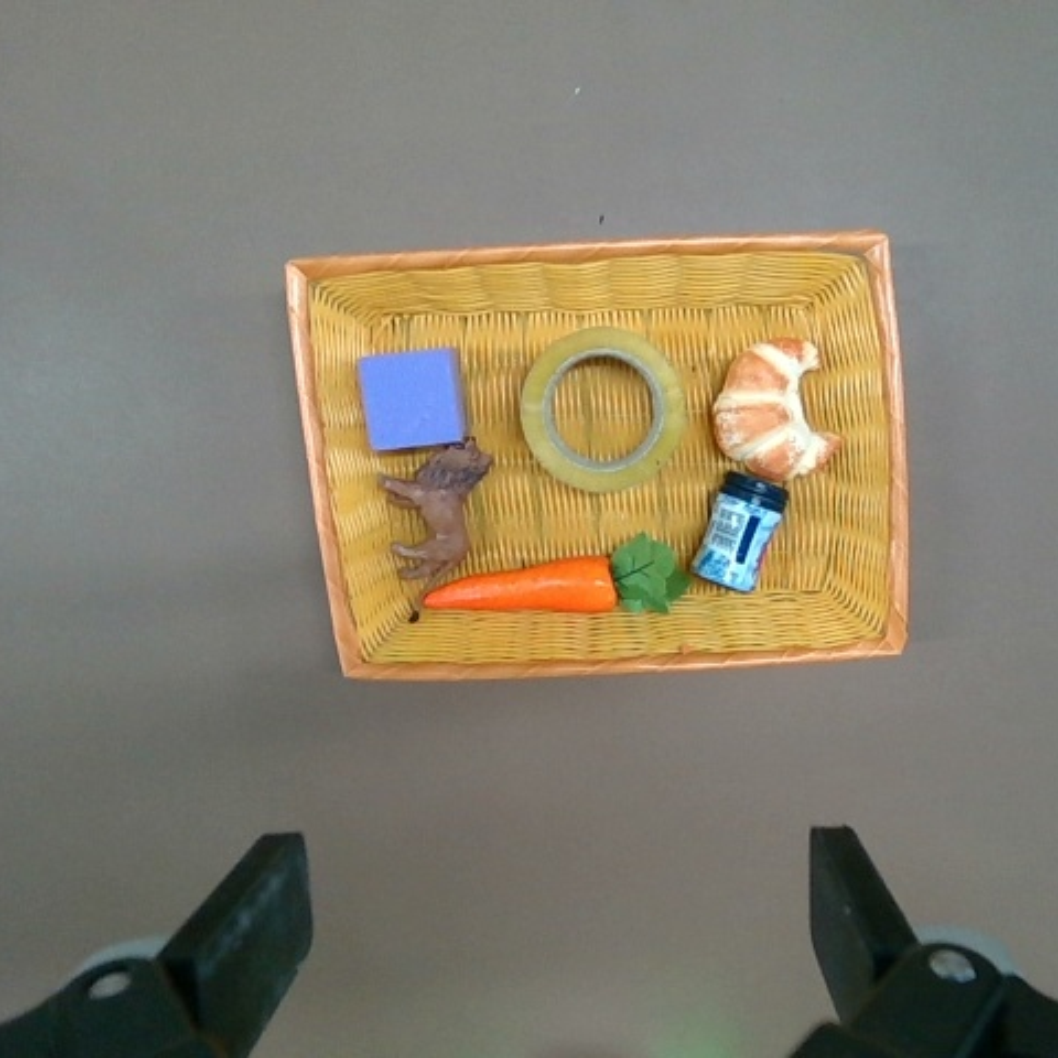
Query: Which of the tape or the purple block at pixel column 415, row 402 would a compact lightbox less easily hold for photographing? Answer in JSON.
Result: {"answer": "the tape"}
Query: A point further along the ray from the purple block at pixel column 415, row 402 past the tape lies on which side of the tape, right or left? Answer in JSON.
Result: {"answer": "right"}
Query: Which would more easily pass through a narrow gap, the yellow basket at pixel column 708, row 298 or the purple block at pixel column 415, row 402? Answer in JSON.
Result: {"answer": "the purple block"}
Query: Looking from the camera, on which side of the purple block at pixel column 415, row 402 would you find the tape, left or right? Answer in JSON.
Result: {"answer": "right"}
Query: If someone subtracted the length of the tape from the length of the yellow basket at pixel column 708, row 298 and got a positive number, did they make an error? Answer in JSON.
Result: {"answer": "no"}
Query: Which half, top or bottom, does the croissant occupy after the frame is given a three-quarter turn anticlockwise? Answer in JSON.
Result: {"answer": "bottom"}
